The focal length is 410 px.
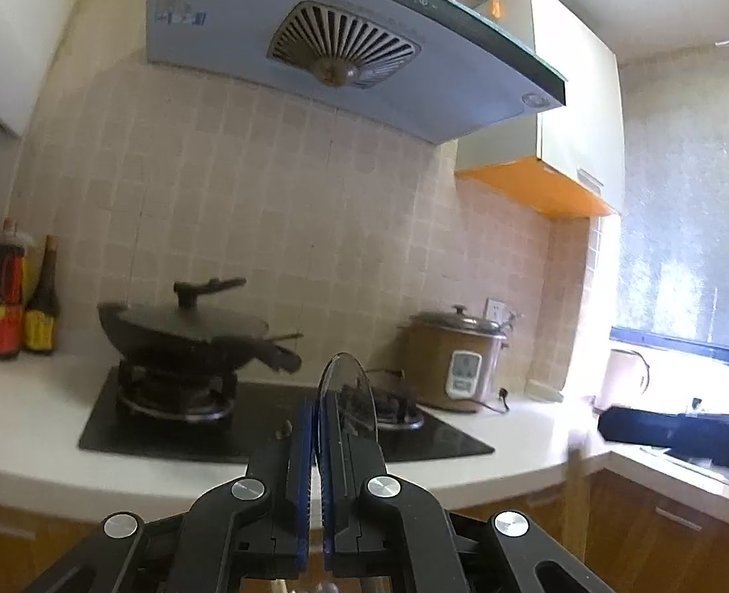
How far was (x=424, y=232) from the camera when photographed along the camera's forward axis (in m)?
1.238

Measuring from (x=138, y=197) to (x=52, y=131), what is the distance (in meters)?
0.305

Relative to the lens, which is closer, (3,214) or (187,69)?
(3,214)

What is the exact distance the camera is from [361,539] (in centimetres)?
7.1

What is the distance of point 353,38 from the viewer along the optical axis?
75.4 centimetres

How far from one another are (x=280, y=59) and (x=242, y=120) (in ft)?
0.629

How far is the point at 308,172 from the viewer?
3.442ft

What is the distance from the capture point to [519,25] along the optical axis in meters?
1.018

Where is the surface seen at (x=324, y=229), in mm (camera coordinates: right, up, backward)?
(-106, 182, -1085)

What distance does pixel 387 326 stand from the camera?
3.944 feet

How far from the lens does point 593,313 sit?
1.398m

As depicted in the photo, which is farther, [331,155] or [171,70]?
[331,155]

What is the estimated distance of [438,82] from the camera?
2.876ft

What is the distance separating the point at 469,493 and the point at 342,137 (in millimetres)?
937

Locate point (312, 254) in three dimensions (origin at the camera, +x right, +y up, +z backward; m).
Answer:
(-0.139, 0.111, -1.074)

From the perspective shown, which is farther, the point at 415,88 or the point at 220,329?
the point at 415,88

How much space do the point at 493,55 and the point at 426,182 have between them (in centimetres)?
55.8

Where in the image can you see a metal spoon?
(348, 387)
